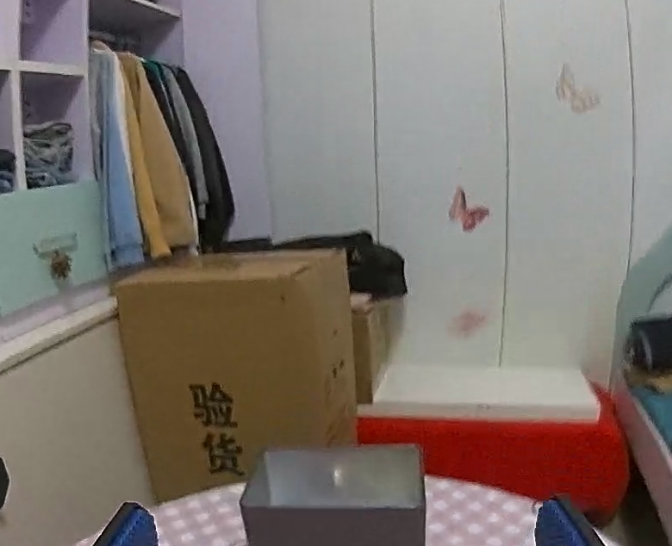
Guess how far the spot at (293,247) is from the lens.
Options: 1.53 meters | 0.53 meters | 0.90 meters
1.53 meters
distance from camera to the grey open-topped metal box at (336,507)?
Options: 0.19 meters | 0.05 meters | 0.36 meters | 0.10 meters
0.36 meters
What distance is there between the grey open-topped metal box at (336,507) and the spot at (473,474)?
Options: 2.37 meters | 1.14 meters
1.14 meters
